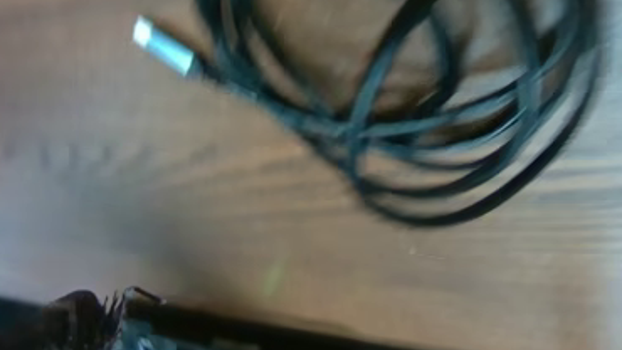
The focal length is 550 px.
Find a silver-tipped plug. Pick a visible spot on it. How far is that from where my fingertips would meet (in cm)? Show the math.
Where the fingertips would meet: pixel (385, 324), depth ≈ 9.5 cm
Silver-tipped plug: pixel (153, 41), depth ≈ 23.6 cm
Ahead = object depth - fingertip depth = 23.6 - 9.5 = 14.1 cm
Right of the fingertips ≈ -10.1 cm
Down from the fingertips ≈ -7.1 cm
Total distance = sqrt(ahead^2 + right^2 + down^2) = sqrt(14.1^2 + (-10.1)^2 + (-7.1)^2) = 18.7 cm
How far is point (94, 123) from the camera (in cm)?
30.2
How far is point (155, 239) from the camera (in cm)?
38.8
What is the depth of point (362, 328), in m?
0.386
